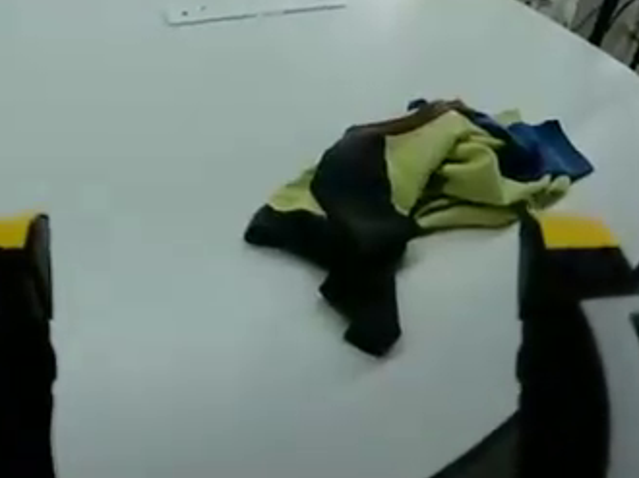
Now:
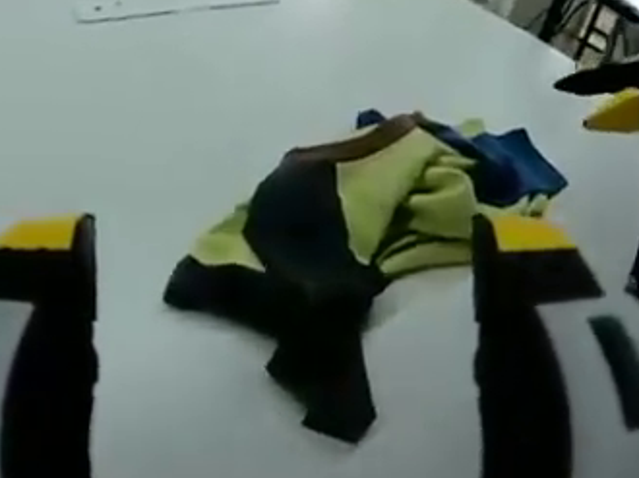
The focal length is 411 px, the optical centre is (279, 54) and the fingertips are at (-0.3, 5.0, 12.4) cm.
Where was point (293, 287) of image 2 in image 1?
[346, 229]
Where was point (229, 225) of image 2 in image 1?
[299, 183]
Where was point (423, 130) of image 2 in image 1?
[458, 113]
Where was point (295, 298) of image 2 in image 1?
[347, 242]
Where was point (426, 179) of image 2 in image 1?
[458, 152]
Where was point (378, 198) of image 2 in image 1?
[417, 165]
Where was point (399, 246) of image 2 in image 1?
[434, 207]
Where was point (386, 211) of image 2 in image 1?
[423, 176]
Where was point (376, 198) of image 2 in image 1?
[415, 164]
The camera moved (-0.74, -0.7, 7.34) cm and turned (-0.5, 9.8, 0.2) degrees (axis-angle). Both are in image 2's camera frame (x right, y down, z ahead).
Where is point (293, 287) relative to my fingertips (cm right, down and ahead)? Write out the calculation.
Match in image 1: (346, 229)
Lens distortion: too large to triangulate
Estimated depth ≈ 19.7 cm
Right of the camera ≈ 0.8 cm
Down from the camera ≈ 12.7 cm
Offset = (right, down, depth) - fingertips = (0.8, 12.7, 19.7) - (-0.3, 5.0, 12.4) = (1.1, 7.7, 7.3) cm
Is that point where the fingertips would close? no
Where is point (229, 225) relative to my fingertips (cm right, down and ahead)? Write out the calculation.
Match in image 1: (299, 183)
Lens distortion: too large to triangulate
Estimated depth ≈ 24.7 cm
Right of the camera ≈ -3.2 cm
Down from the camera ≈ 11.0 cm
Offset = (right, down, depth) - fingertips = (-3.2, 11.0, 24.7) - (-0.3, 5.0, 12.4) = (-2.9, 6.0, 12.3) cm
Is that point where the fingertips would close? no
